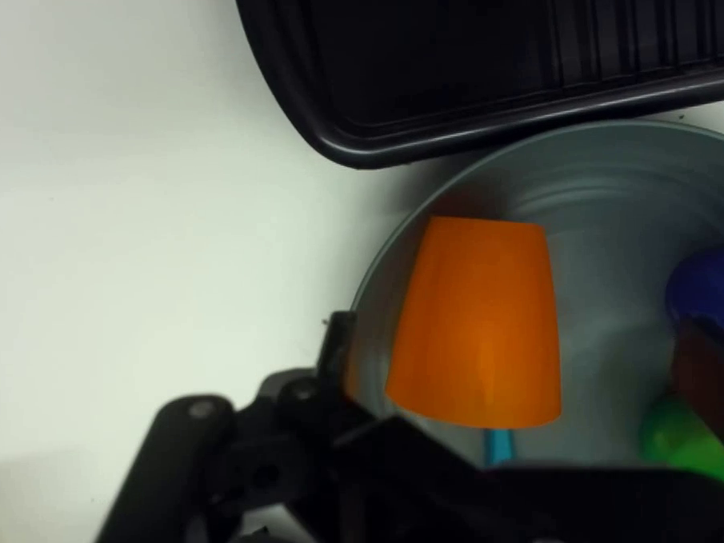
To get the grey plate at x=622, y=206 centred in the shot as soon as possible, should the camera turn right or left?
right
Which way should the orange cup slide to reach the farther side edge of the photo, right or left?
left
